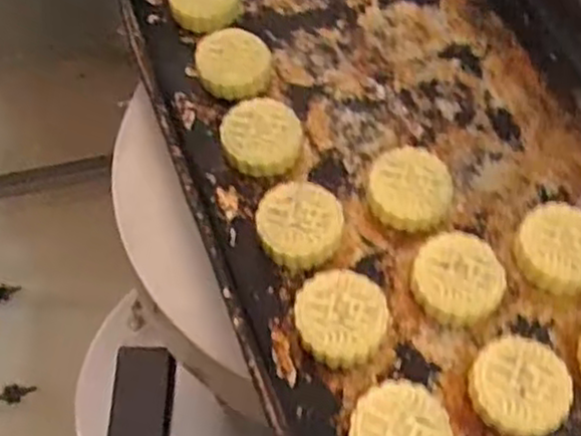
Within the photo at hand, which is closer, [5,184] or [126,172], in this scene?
[126,172]

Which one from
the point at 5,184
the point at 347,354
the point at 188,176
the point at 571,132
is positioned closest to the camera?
the point at 347,354

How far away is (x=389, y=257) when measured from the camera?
0.585m

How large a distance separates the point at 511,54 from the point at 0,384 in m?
1.336

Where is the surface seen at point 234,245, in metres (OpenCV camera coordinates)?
(-0.045, 0.022, 0.599)

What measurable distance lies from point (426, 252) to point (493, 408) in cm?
12.1

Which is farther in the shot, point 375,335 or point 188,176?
point 188,176

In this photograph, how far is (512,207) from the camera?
61.3 centimetres

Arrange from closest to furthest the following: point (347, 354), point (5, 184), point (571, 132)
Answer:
point (347, 354)
point (571, 132)
point (5, 184)

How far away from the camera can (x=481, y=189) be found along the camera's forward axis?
0.622 meters

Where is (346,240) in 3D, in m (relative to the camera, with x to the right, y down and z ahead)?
(0.045, 0.018, 0.595)

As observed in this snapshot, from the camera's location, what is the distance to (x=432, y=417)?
1.626 ft

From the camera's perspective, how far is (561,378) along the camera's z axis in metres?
0.507

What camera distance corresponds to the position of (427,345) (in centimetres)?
54.9

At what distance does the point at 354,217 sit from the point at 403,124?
104 mm

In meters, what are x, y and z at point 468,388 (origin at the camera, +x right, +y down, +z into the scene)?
(0.126, 0.120, 0.530)

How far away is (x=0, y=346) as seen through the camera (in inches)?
62.67

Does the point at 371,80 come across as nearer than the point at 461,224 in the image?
No

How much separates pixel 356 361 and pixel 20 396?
132.3cm

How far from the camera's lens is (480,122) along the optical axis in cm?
66.0

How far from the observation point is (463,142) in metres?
0.646

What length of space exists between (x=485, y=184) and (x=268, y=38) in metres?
0.249

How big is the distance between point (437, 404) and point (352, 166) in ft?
0.719
